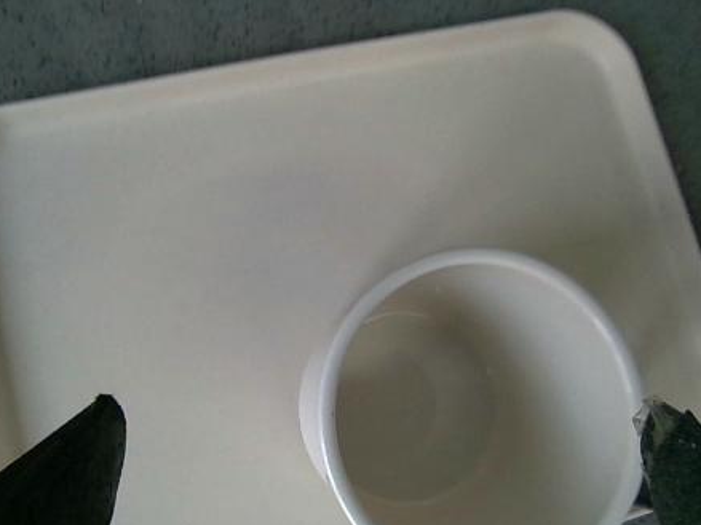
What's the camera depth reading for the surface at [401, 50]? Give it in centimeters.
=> I'd estimate 28.4 cm.
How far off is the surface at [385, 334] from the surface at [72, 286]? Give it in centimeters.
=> Somewhere around 12.5 cm.
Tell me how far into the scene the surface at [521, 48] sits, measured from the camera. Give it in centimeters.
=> I'd say 30.0 cm.
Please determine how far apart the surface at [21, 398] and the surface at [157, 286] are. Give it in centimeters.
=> approx 6.5 cm
